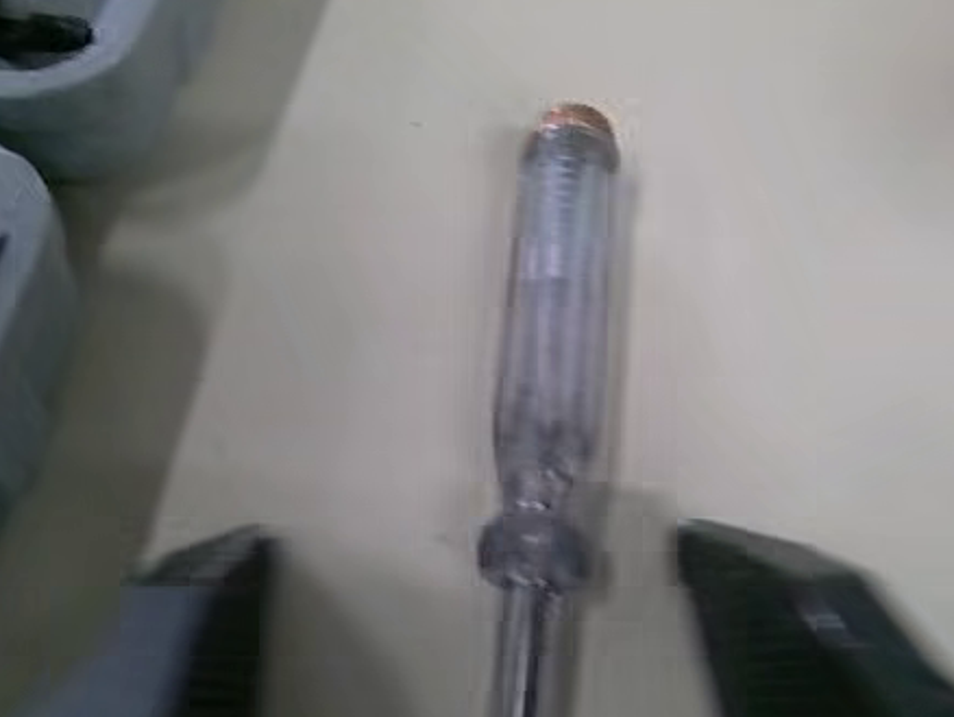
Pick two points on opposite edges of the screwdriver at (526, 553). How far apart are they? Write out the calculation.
Actual size ~ 1.3 cm
Edge pixels: (479, 550), (590, 559)
Apparent size = sqrt((590 - 479)**2 + (559 - 550)**2) = 111 px
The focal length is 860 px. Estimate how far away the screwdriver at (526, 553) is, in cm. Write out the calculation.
Distance = focal length * actual size / apparent size = 860 * 1.3 / 111 = 10.1 cm
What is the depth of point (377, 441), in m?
0.105
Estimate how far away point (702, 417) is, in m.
0.106
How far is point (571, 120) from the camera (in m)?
0.119
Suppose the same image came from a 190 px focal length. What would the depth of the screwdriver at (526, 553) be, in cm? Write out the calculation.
Distance = focal length * actual size / apparent size = 190 * 1.3 / 111 = 2.2 cm
